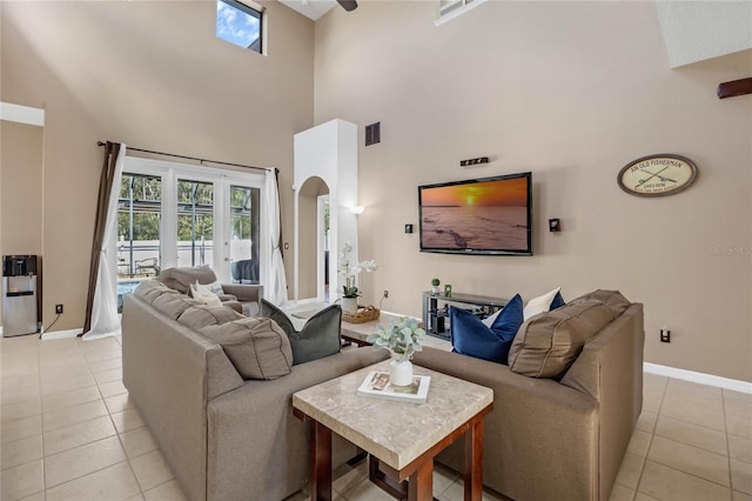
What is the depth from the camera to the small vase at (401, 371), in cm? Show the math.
Opposite edges: (401, 360), (401, 386)
Actual size parallel to the image plane ≈ 11.5 cm
Size in pixels = 386 - 360 = 26 px
Focal length ≈ 360 px
Depth = focal length × actual size / size in pixels = 360 × 11.5 / 26 = 159.2 cm
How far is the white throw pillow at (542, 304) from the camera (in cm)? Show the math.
Opposite edges: (524, 320), (560, 288)
Actual size parallel to the image plane ≈ 36.5 cm
Size in pixels = √((560 - 524)² + (320 - 288)²) = 48 px
Depth = focal length × actual size / size in pixels = 360 × 36.5 / 48 = 273.8 cm
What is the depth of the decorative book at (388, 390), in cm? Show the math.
Opposite edges: (360, 384), (429, 390)
Actual size parallel to the image plane ≈ 29.9 cm
Size in pixels = √((429 - 360)² + (390 - 384)²) = 69 px
Depth = focal length × actual size / size in pixels = 360 × 29.9 / 69 = 156.0 cm
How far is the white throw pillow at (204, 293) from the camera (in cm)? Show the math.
Opposite edges: (189, 288), (222, 302)
Actual size parallel to the image plane ≈ 35.6 cm
Size in pixels = √((222 - 189)² + (302 - 288)²) = 36 px
Depth = focal length × actual size / size in pixels = 360 × 35.6 / 36 = 356.0 cm
